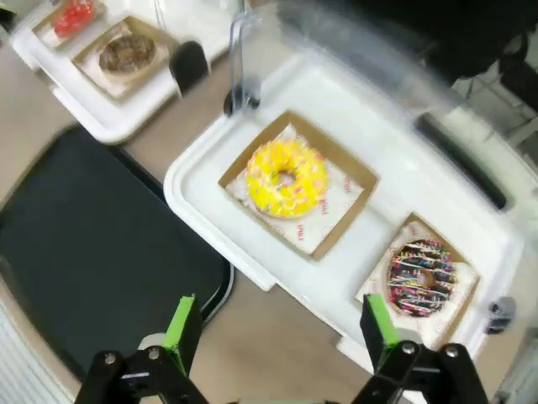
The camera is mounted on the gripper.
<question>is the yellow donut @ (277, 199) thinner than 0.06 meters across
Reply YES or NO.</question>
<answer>NO</answer>
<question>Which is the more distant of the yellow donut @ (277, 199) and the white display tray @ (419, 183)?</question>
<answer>white display tray</answer>
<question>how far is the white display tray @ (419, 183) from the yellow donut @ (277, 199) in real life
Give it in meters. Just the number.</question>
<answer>0.202</answer>
